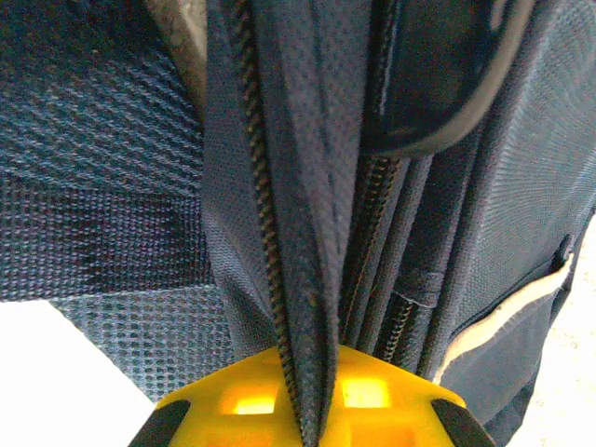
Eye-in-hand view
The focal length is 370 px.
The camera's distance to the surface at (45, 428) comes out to 12.3 cm.
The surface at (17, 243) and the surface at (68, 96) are 4.0 cm apart.
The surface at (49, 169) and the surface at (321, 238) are 7.7 cm apart.
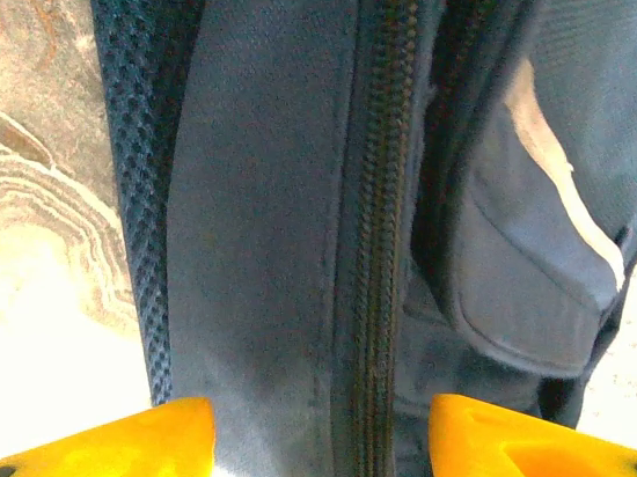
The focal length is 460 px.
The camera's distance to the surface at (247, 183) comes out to 9.1 cm.
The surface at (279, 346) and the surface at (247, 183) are 3.4 cm apart.
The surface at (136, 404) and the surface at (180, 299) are 6.0 cm apart.
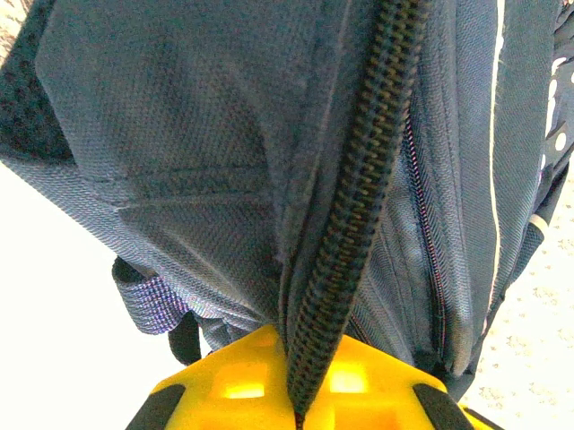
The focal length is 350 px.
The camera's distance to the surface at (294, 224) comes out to 6.5 cm.
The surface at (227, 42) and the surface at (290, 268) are 4.6 cm apart.
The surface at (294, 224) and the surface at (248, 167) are 1.7 cm apart.
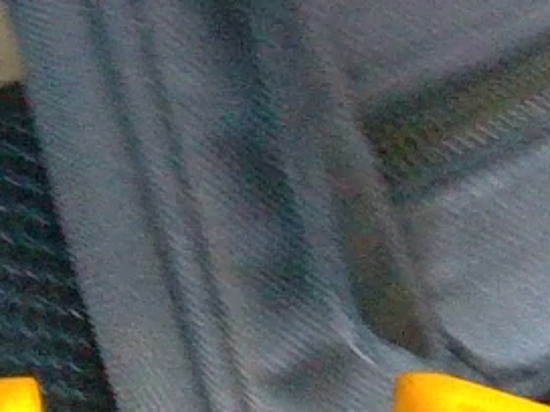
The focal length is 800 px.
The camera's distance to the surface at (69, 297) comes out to 11.1 cm.
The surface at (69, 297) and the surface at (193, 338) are 2.2 cm apart.
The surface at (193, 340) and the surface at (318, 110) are 3.2 cm apart.
